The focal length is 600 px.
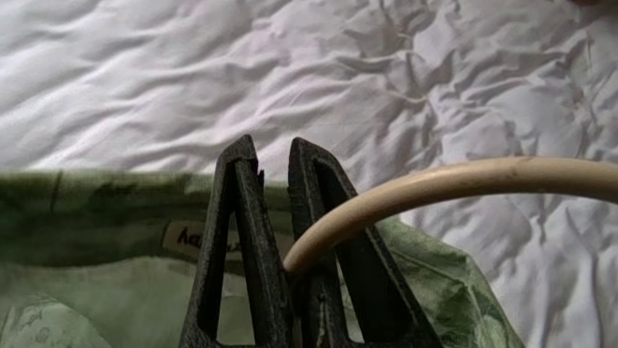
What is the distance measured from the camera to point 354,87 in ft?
2.21

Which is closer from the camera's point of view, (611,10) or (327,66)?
(327,66)

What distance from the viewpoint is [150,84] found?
62.5 centimetres

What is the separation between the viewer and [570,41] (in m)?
0.77

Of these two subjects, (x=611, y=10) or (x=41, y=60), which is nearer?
(x=41, y=60)

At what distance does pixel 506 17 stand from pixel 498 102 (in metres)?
0.13

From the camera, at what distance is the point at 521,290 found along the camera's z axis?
598 mm

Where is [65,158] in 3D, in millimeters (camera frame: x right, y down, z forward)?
(-245, -16, 578)

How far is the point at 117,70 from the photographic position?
2.051 ft

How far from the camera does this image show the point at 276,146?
0.62 m

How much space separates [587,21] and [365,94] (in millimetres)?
319

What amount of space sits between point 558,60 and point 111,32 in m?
0.52

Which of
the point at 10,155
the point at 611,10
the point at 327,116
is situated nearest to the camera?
the point at 10,155

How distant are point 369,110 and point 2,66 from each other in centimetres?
39.4

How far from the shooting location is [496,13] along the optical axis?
2.514ft

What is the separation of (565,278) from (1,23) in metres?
0.64

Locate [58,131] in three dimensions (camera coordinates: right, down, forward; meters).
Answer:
(-0.255, -0.043, 0.582)

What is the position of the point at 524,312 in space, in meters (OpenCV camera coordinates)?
(0.198, 0.130, 0.588)

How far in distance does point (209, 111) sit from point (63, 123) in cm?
15.1

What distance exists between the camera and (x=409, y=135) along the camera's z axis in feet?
2.17

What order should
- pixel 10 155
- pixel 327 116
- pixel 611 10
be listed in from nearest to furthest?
pixel 10 155 → pixel 327 116 → pixel 611 10

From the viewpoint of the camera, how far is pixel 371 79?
2.241 ft
